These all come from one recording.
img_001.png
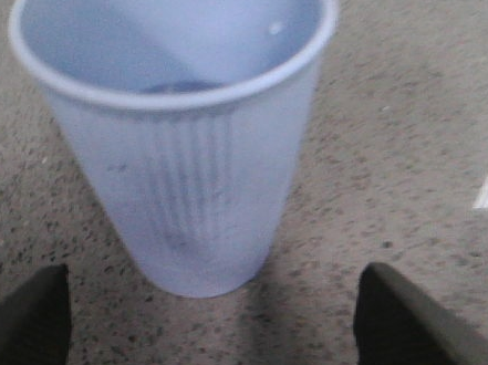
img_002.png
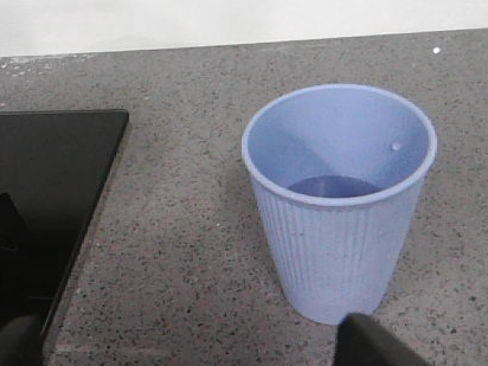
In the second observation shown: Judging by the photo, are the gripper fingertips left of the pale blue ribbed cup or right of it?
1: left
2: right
1

